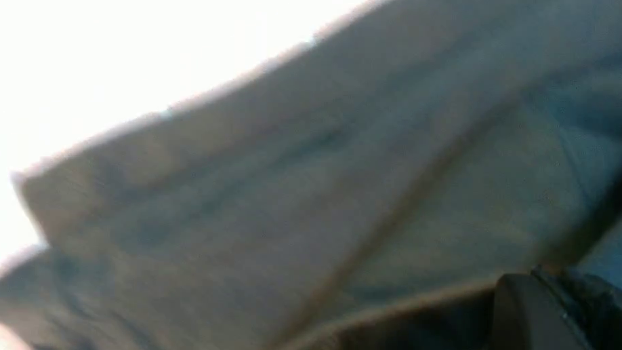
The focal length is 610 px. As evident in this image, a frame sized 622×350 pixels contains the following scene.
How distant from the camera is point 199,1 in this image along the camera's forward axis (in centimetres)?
17.6

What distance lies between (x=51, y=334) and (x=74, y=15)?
0.297 feet

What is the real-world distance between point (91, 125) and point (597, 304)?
13.7cm

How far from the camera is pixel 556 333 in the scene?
0.094 meters

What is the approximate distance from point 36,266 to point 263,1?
3.95 inches

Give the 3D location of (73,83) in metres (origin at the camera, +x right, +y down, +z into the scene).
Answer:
(-0.067, -0.026, 0.174)

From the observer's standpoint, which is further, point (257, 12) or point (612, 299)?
point (257, 12)

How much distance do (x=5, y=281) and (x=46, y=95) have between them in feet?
0.176

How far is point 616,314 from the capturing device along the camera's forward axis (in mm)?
100

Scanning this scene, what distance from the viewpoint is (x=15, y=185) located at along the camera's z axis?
0.174 metres

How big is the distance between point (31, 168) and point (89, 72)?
3.2 centimetres

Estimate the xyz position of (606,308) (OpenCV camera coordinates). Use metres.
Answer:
(0.049, 0.022, 0.101)

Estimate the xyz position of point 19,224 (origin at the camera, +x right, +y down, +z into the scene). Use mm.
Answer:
(-83, 14, 175)

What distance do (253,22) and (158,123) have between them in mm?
40

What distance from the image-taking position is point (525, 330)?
0.316 ft

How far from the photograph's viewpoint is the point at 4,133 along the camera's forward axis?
173 millimetres

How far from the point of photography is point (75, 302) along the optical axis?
0.175m

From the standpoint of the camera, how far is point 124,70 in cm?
17.5

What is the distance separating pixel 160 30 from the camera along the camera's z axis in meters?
0.176
